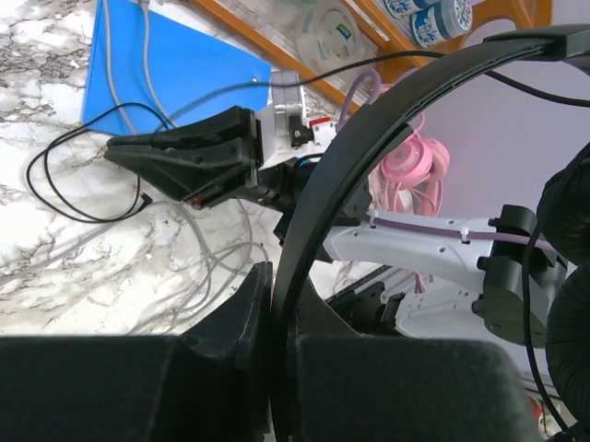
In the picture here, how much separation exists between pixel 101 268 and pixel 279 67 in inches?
15.32

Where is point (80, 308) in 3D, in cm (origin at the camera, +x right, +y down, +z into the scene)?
(-23.4, 8.9, 38.6)

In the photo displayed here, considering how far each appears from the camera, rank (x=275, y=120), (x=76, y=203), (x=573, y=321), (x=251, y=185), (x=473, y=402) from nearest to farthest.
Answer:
(x=473, y=402), (x=573, y=321), (x=275, y=120), (x=251, y=185), (x=76, y=203)

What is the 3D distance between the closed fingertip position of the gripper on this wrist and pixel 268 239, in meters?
0.41

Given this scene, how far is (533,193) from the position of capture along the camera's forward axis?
706mm

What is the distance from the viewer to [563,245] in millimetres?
150

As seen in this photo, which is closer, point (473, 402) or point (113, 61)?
point (473, 402)

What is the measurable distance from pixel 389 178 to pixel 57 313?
603 millimetres

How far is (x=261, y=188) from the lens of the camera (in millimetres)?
359

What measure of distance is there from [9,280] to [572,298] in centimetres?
43.5

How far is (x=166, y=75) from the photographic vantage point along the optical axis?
0.44 meters

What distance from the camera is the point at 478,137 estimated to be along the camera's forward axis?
0.75 m

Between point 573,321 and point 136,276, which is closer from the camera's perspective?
point 573,321

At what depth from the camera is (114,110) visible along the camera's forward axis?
0.39m

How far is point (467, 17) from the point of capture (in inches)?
20.83

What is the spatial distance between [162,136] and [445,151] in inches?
24.12

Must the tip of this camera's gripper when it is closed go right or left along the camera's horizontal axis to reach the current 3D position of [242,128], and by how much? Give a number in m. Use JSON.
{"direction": "left", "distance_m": 0.042}

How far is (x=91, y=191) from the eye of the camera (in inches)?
15.44

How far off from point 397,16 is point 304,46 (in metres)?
0.15

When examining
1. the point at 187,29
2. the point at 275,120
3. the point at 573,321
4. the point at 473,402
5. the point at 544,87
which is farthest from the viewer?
the point at 544,87

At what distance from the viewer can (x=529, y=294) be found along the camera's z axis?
0.31 m

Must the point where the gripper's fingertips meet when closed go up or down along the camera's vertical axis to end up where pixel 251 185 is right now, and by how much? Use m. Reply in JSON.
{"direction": "up", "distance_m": 0.054}

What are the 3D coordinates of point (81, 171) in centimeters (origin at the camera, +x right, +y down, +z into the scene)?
(-23.3, -5.8, 38.6)

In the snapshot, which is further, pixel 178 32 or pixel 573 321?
pixel 178 32

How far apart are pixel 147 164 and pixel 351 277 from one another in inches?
18.71

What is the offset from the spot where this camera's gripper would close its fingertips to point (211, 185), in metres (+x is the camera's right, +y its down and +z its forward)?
(-0.074, -0.056, 0.190)

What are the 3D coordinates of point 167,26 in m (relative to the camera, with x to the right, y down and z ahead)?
(-0.160, -0.245, 0.439)
